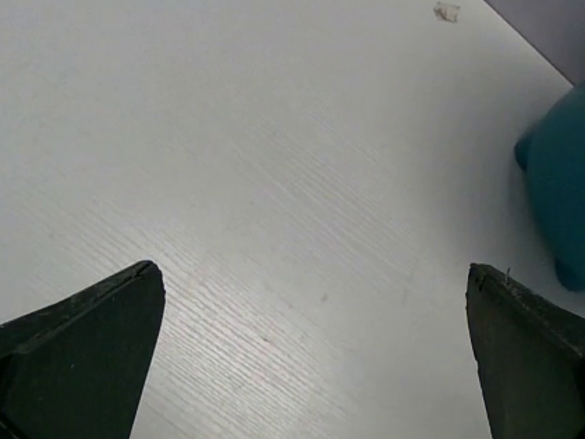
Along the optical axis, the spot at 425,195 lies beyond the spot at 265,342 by 7.7 centimetres.
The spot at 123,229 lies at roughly 35.2 centimetres from the camera.
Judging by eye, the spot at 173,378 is 33.6 centimetres from the camera.
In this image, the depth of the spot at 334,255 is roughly 39.5 centimetres.
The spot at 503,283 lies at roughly 11.9 centimetres from the camera.
